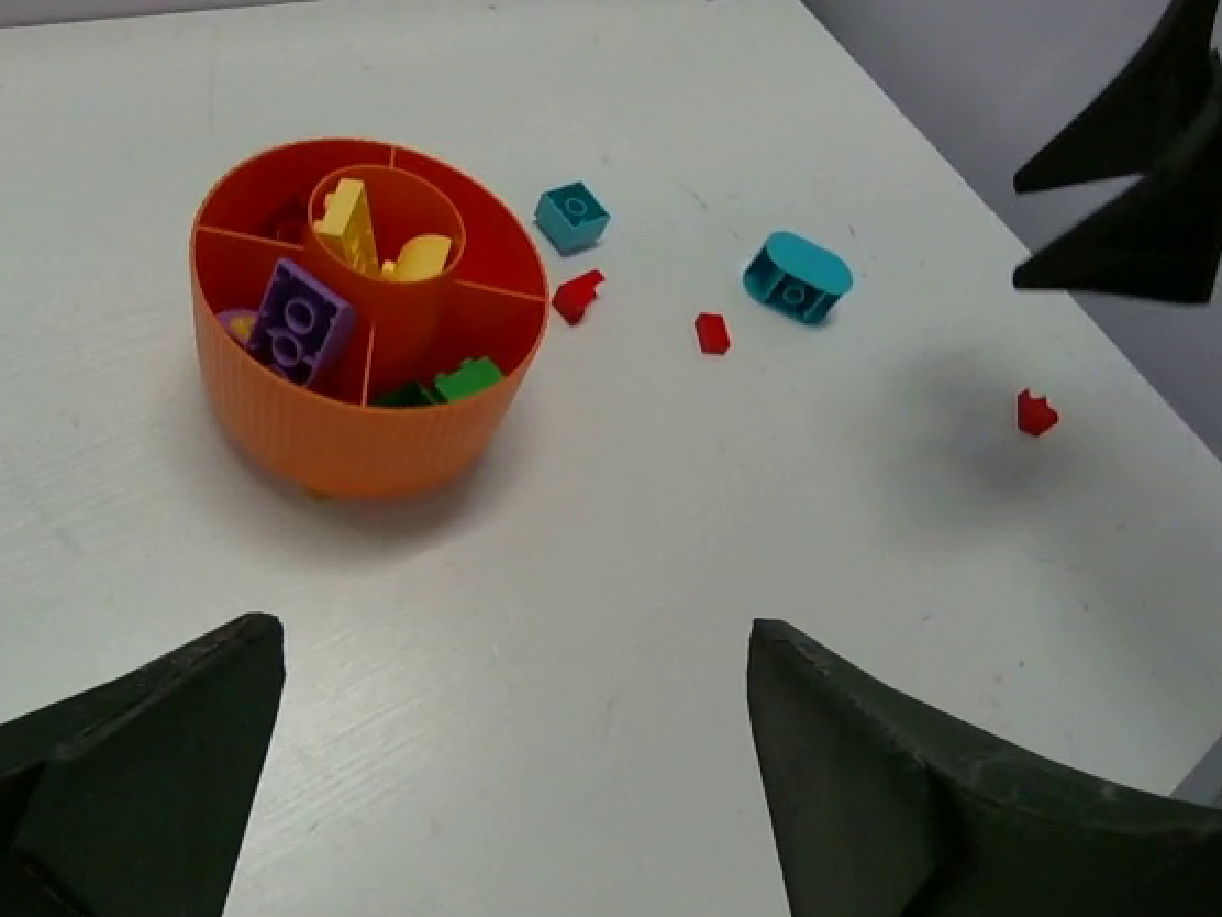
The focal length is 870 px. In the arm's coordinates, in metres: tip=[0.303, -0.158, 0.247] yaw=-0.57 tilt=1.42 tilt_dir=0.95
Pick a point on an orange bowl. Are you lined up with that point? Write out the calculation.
Orange bowl: at (346, 449)
Going straight down, the gripper lands at: (351, 862)
Offset right in the picture ≈ -0.028 m
Offset up in the picture ≈ 0.145 m
Picture right, in the arm's axes = (cos(yaw), sin(yaw)) = (cos(-0.57), sin(-0.57)) = (0.842, -0.540)
Picture up, in the arm's axes = (-sin(yaw), cos(yaw)) = (0.540, 0.842)
Move = offset right × picture right + offset up × picture up = -0.028 × (0.842, -0.540) + 0.145 × (0.540, 0.842) = (0.055, 0.137) m
Goal = tip + move = (0.303, -0.158) + (0.055, 0.137) = (0.358, -0.021) m
Length of the move = √(0.055² + 0.137²) = 0.148 m
Lined up (within 0.02 m)? 0.148 ≥ 0.02, so no
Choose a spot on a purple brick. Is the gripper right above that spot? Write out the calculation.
Purple brick: at (302, 330)
Going straight down, the gripper lands at: (351, 862)
Offset right in the picture ≈ -0.051 m
Offset up in the picture ≈ 0.175 m
Picture right, in the arm's axes = (cos(yaw), sin(yaw)) = (cos(-0.57), sin(-0.57)) = (0.842, -0.540)
Picture up, in the arm's axes = (-sin(yaw), cos(yaw)) = (0.540, 0.842)
Move = offset right × picture right + offset up × picture up = -0.051 × (0.842, -0.540) + 0.175 × (0.540, 0.842) = (0.052, 0.175) m
Goal = tip + move = (0.303, -0.158) + (0.052, 0.175) = (0.355, 0.017) m
Length of the move = √(0.052² + 0.175²) = 0.183 m
Lined up (within 0.02 m)? 0.183 ≥ 0.02, so no
